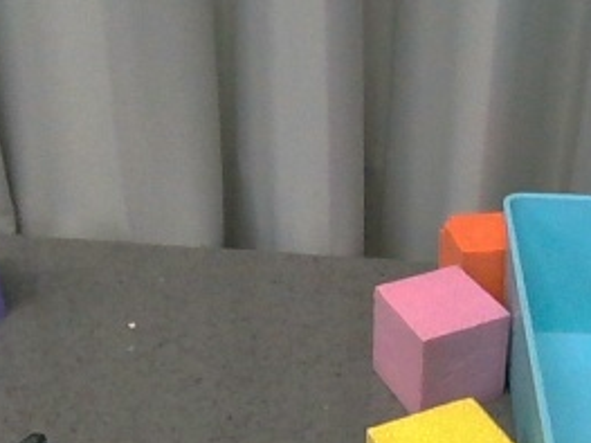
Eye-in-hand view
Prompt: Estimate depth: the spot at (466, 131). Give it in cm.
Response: ~65.7 cm

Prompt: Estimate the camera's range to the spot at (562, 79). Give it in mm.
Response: ~685 mm

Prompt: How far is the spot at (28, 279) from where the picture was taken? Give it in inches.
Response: ~26.5 in

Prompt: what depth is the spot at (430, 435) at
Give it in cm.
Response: ~41.9 cm

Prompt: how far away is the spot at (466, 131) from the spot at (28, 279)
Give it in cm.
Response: ~34.3 cm

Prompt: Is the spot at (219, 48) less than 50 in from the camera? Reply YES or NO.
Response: YES

